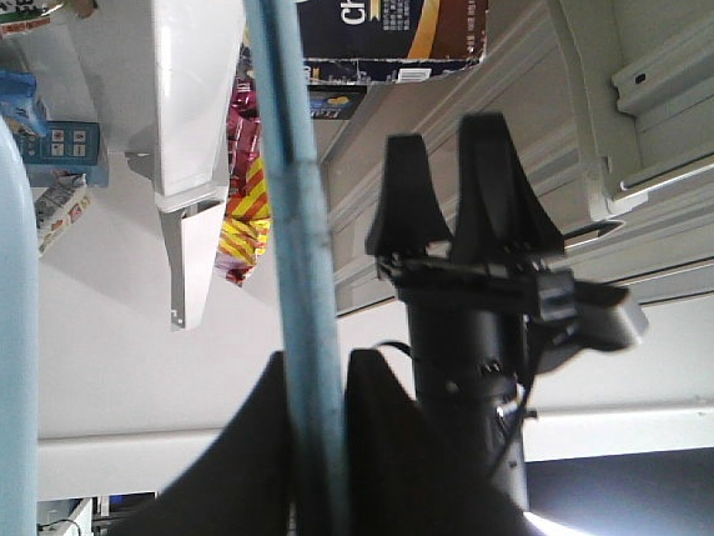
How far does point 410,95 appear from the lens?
83.2 centimetres

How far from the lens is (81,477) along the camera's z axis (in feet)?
4.059

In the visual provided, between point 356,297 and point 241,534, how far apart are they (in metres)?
1.056

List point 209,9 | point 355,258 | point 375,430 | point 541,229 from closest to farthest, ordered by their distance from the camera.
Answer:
point 375,430
point 209,9
point 541,229
point 355,258

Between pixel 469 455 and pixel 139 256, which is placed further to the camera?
pixel 139 256

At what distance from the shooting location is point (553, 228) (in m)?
0.323

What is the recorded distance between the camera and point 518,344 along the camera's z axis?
1.140ft

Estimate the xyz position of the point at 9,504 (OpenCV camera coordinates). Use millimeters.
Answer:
(-124, 84, 220)

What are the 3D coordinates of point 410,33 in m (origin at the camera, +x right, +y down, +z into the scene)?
(0.026, -0.117, 0.300)

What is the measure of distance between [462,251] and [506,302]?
34mm

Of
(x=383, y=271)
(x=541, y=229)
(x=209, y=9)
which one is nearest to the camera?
(x=209, y=9)

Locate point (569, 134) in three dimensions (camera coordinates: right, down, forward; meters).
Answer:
(0.169, -0.106, 0.489)

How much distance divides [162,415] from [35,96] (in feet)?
2.375

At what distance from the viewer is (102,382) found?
1276 mm

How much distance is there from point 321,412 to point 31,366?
18.2 cm

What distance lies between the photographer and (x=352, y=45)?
0.296 metres

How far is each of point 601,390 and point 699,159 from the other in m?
1.272

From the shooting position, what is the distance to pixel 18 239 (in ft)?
0.746

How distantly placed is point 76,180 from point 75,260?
0.296m

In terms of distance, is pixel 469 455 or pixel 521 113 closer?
pixel 469 455

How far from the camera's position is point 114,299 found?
1.311m

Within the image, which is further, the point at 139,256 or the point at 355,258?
the point at 139,256

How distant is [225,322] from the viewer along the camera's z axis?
4.469ft
